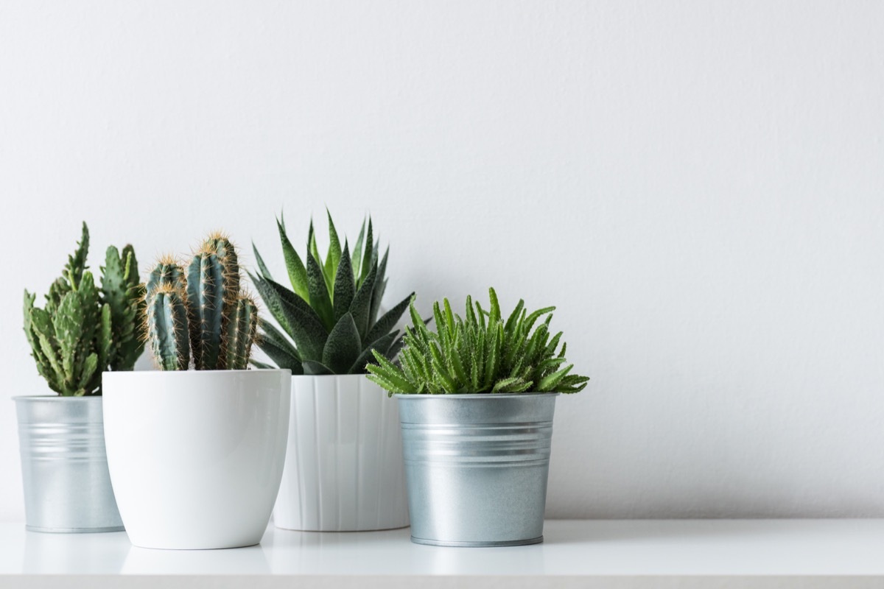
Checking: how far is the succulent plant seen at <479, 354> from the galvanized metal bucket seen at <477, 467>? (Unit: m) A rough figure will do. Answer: 0.08 meters
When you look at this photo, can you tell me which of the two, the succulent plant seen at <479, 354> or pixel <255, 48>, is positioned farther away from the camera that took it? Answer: pixel <255, 48>
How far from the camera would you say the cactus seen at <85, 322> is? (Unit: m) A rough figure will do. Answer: 1.06 meters
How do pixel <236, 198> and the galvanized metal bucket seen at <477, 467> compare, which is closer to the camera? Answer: the galvanized metal bucket seen at <477, 467>
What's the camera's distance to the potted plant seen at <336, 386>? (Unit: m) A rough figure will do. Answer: 1.04 meters
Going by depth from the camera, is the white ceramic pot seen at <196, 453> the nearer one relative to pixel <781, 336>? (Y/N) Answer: Y
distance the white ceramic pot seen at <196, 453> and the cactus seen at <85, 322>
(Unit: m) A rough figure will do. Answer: 0.18 meters
